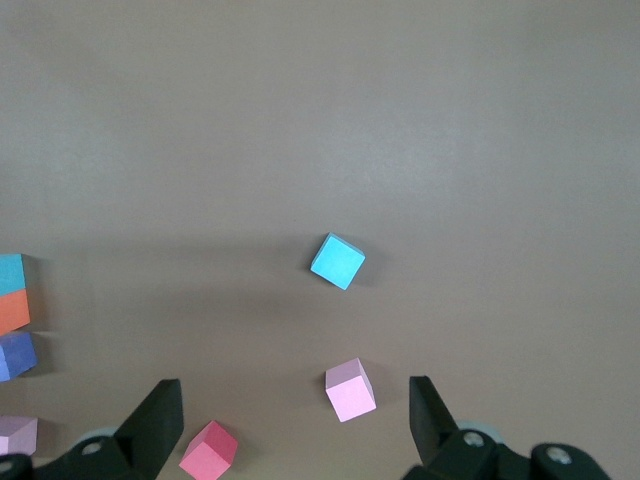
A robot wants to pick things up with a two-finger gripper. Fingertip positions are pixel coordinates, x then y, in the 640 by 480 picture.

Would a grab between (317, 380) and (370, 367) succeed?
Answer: Yes

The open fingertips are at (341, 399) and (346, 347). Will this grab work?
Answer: No

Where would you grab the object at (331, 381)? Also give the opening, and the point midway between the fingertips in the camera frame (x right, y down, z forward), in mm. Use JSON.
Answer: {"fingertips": [[325, 398], [375, 379]], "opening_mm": 86, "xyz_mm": [44, 236, 617]}

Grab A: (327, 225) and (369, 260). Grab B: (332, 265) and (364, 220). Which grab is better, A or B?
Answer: A

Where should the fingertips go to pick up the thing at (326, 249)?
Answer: [[314, 245], [360, 272]]

